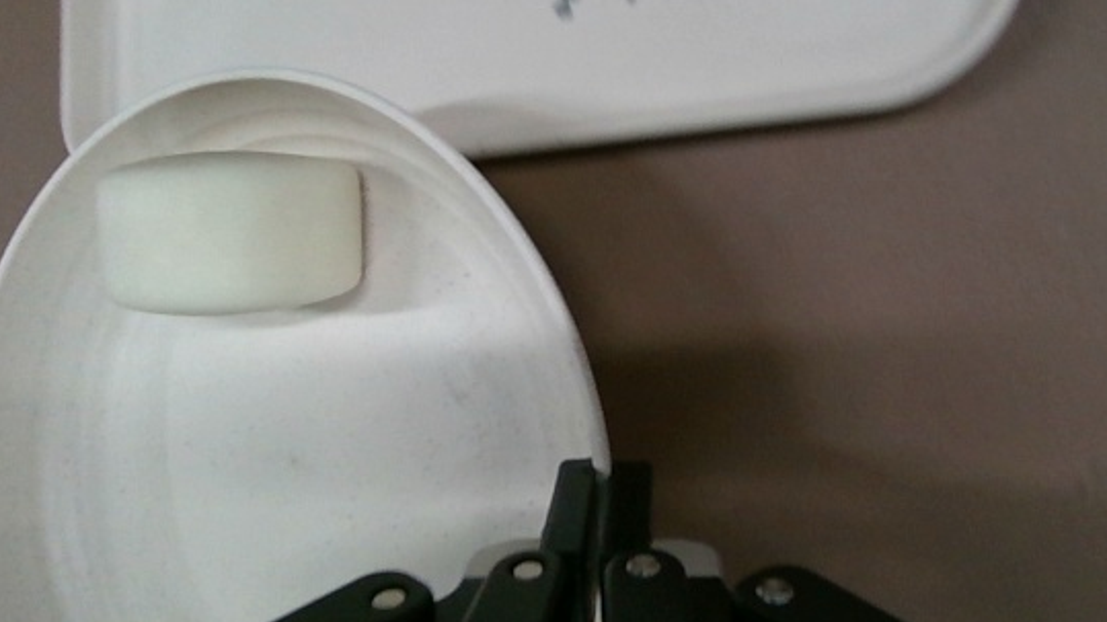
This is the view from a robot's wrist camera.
Q: Test: the bun width greater than 0.019 metres?
A: yes
Q: please estimate depth for the bun
(Unit: metres) Just the number.
A: 0.178
